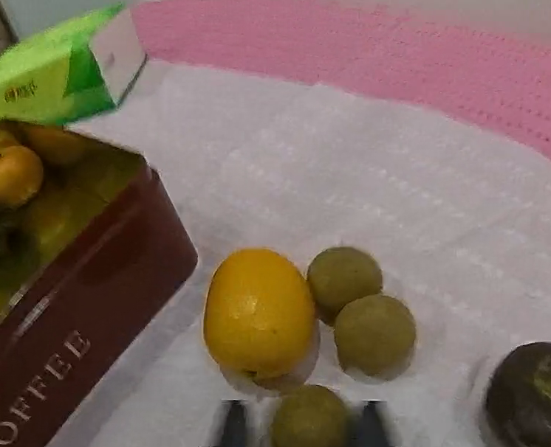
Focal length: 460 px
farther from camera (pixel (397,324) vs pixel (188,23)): pixel (188,23)
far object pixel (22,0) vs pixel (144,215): pixel (22,0)
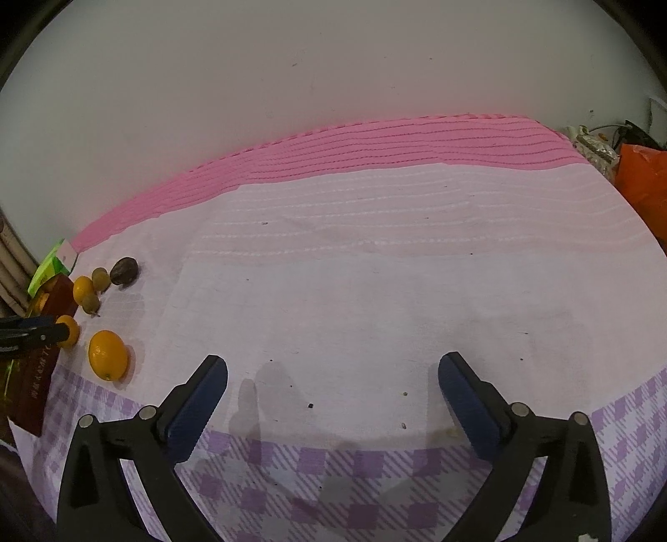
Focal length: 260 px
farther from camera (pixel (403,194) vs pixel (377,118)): pixel (377,118)
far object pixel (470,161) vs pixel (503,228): pixel (470,161)
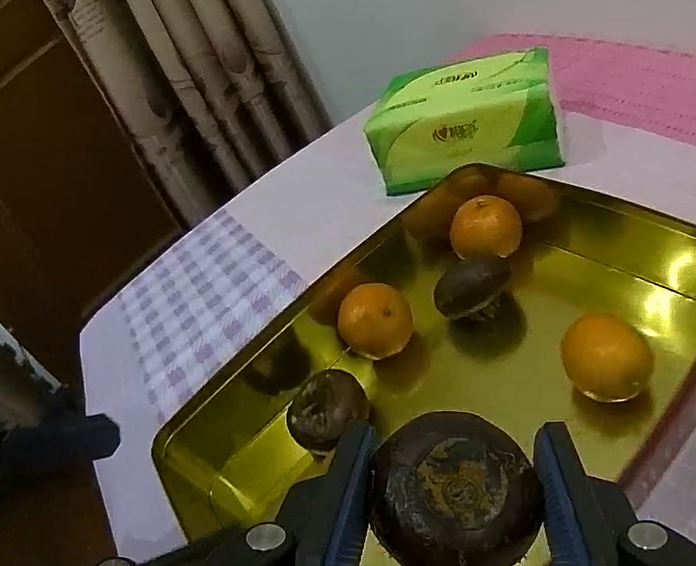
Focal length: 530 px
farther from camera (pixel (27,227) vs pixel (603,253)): pixel (27,227)
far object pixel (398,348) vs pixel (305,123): pixel (305,123)
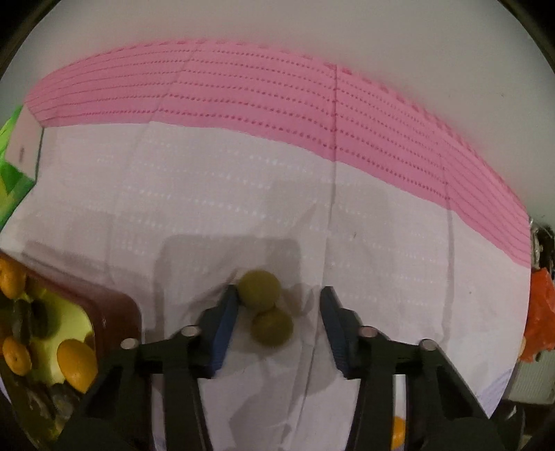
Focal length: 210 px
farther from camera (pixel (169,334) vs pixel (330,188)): pixel (330,188)
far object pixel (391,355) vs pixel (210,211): pixel (210,211)
